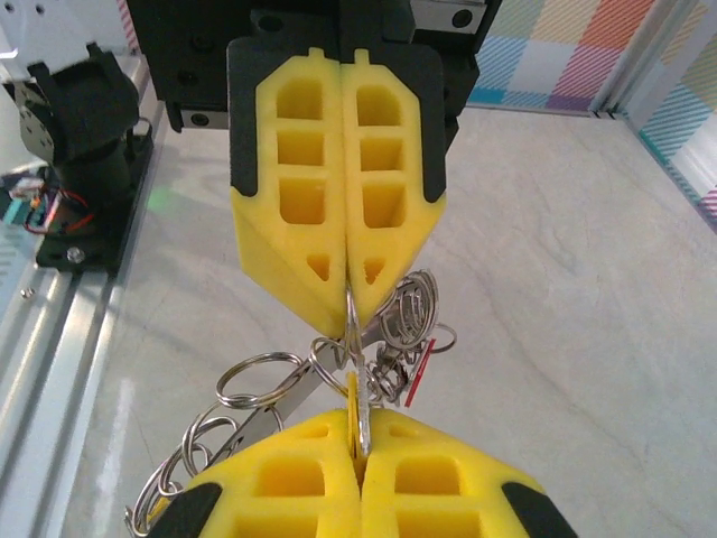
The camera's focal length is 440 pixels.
depth from camera for point <221, 102> 5.4 inches.
What is the distance between the camera and point <566, 76>? Around 29.8 inches.
Report the depth value at point <259, 333>. About 15.3 inches.
